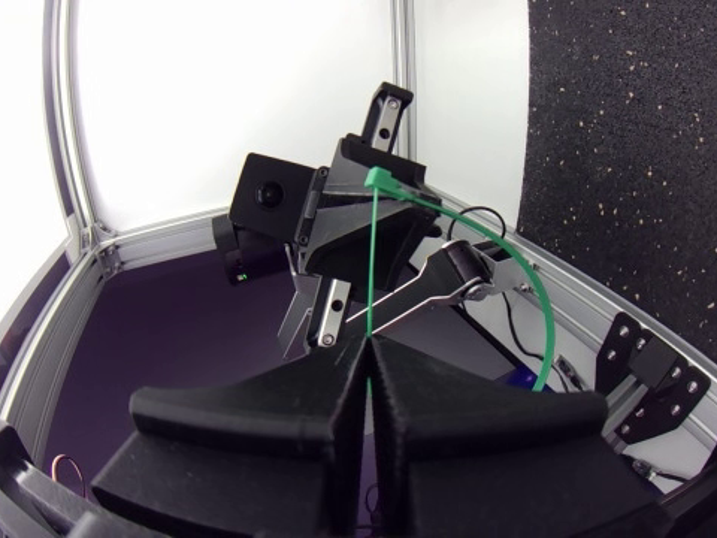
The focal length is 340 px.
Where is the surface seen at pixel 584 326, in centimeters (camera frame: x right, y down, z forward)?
(30.3, 8.2, 38.1)

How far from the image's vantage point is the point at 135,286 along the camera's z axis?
2.250 metres

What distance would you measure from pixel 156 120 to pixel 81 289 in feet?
1.190

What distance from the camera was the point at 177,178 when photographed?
0.626 meters

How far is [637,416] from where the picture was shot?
28.1 centimetres

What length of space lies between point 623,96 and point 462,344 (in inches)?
67.42

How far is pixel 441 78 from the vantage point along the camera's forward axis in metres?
0.586

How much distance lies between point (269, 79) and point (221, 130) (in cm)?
14.4

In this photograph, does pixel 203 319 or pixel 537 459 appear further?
pixel 203 319

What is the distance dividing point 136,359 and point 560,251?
2.090 meters

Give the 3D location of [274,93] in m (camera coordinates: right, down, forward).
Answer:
(-0.179, -0.361, 0.621)

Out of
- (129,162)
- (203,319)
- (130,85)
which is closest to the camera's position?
(130,85)

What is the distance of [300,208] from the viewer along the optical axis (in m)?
0.191

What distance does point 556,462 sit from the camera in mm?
38

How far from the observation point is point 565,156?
36.8 cm

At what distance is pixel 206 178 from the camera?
0.652 m

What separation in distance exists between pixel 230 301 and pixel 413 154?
5.549 ft

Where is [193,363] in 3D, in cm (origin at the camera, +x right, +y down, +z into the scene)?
(-89.5, 52.0, 164.0)

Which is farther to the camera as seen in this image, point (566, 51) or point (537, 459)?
point (566, 51)

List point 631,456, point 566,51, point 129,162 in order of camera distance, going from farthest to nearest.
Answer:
point 129,162 → point 631,456 → point 566,51

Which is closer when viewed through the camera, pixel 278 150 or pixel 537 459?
pixel 537 459

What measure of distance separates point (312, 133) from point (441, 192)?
305 mm

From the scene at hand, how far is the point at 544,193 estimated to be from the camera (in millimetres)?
424
